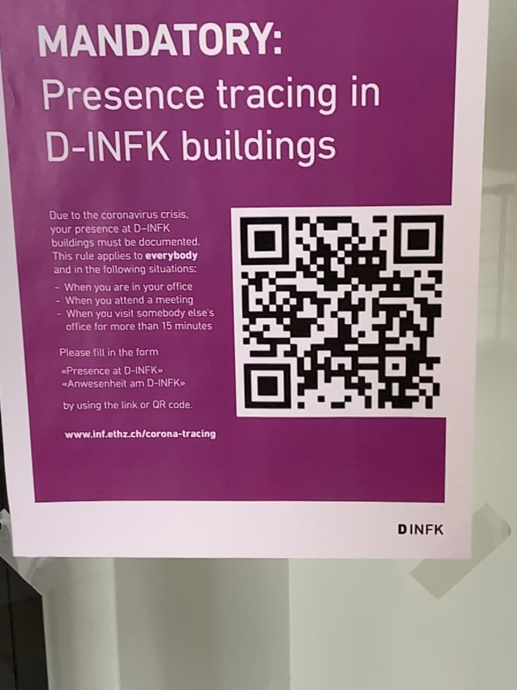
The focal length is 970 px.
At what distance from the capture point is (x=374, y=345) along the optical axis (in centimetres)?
42

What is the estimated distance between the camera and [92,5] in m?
0.38

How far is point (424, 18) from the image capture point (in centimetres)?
38

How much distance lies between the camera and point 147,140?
400 millimetres

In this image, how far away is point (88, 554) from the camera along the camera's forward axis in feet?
1.55

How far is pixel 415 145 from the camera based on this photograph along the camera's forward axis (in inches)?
15.5

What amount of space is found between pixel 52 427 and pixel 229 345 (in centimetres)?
9

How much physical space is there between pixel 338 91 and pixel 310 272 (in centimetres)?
8

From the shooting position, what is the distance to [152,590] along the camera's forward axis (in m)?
0.99

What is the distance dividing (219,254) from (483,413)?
60cm

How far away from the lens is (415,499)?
45 centimetres

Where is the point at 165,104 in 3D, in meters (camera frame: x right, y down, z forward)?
(-0.04, -0.10, 0.40)

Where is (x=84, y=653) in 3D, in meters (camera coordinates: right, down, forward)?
(-0.17, 0.30, 0.98)

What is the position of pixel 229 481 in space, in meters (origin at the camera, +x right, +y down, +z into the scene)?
(-0.01, 0.06, 0.45)

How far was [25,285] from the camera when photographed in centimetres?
42

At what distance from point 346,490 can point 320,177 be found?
14 centimetres
